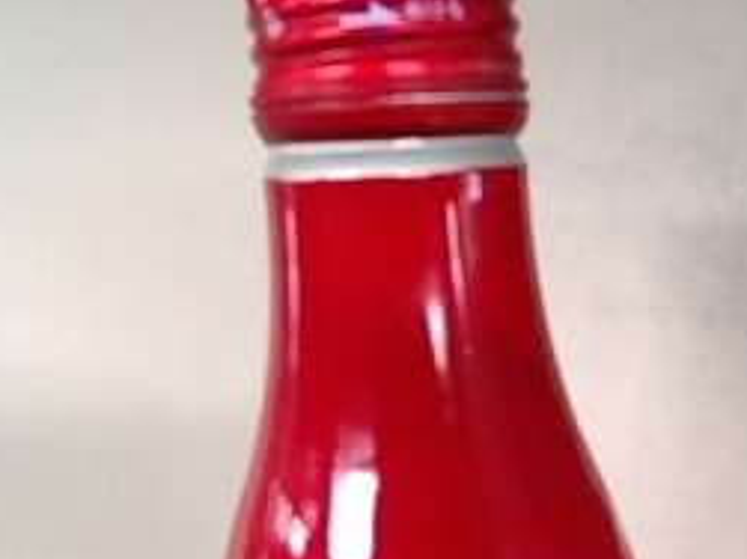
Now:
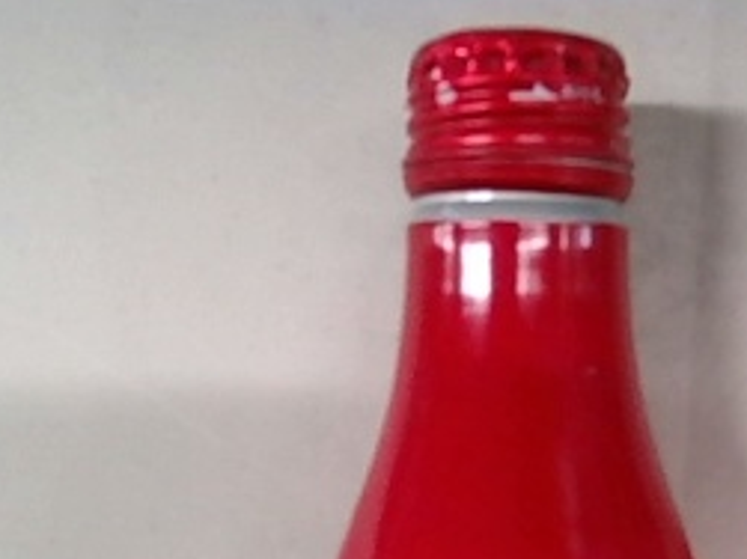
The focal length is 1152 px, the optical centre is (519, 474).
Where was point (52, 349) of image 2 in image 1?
[255, 292]
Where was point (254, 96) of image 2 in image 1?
hidden
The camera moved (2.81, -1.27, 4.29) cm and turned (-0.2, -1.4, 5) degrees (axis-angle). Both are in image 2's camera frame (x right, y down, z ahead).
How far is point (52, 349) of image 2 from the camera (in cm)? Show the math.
Match in image 1: (255, 292)
Lens distortion: small
Corrected for the turn = (255, 292) rotated by (0.2, 1.4, -5) degrees = (269, 311)
Shift in x = 269 - 52 = 217 px
Pixels from centre = 269 - 519 = -250 px
Depth = (focal length × move right - pixels from centre × move ahead) / shift = (1152 × 2.81 - (-250) × 4.29) / 217 = (3237.12 - (-1072.5)) / 217 = 4309.62 / 217 = 19.9 cm
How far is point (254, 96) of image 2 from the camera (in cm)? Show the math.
Match in image 1: hidden, so can't triangulate
Depth ≈ 18.5 cm
